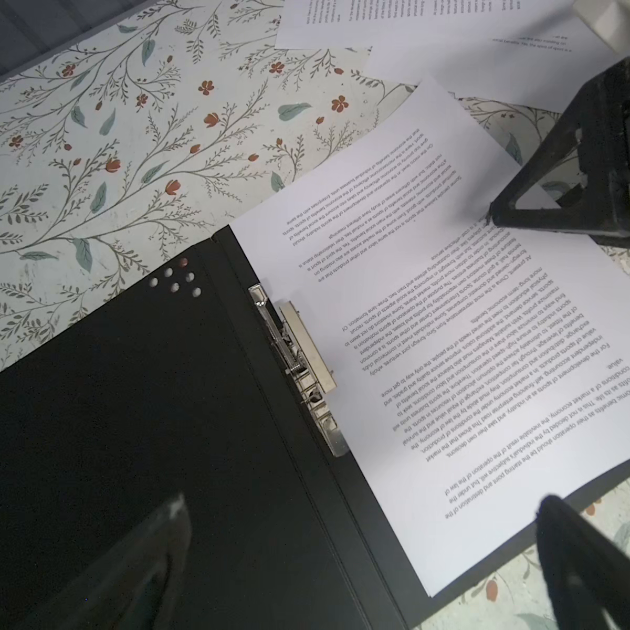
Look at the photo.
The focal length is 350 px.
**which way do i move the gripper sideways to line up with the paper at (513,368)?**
Right

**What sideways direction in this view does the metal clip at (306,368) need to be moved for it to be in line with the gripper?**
Right

